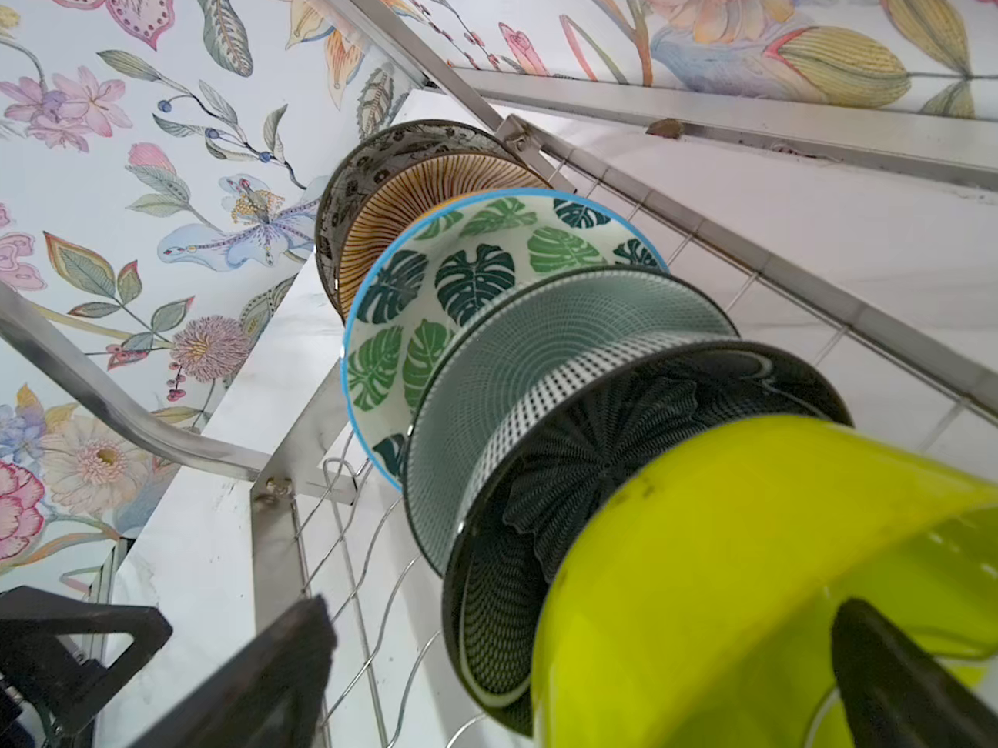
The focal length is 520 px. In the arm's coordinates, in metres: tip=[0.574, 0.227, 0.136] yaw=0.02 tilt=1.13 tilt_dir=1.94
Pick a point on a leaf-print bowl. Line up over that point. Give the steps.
Leaf-print bowl: pixel (410, 299)
Where the gripper would land: (779, 660)
Error right in the image ≈ -0.068 m
Error up in the image ≈ 0.097 m
Image right, in the arm's axes = (cos(yaw), sin(yaw)) = (cos(0.02), sin(0.02)) = (1.000, 0.020)
Image up, in the arm's axes = (-sin(yaw), cos(yaw)) = (-0.020, 1.000)
Move = error right × image right + error up × image up = -0.068 × (1.000, 0.020) + 0.097 × (-0.020, 1.000) = (-0.070, 0.096) m
New position = tip + move = (0.574, 0.227) + (-0.070, 0.096) = (0.504, 0.323) m
Length of the move = √((-0.070)² + 0.096²) = 0.119 m
Lined up to begin with (within 0.02 m)? 0.119 ≥ 0.02, so no
